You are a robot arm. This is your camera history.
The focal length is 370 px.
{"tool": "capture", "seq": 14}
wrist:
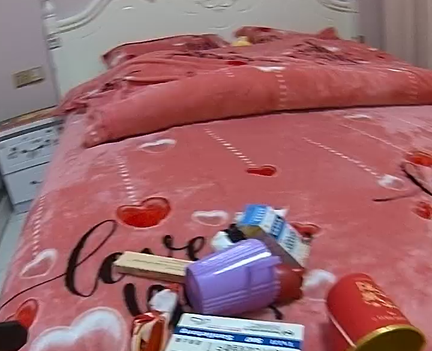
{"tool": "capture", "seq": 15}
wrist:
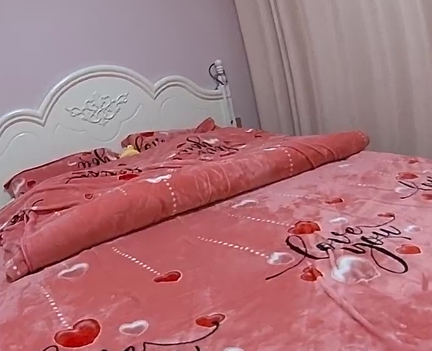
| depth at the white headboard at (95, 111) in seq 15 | 215 centimetres |
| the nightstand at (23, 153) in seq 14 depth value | 164 centimetres |
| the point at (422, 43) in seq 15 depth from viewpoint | 159 centimetres |
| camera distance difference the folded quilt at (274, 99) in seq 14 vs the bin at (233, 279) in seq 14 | 70 centimetres |
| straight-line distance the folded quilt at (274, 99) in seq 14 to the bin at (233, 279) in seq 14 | 78 centimetres |
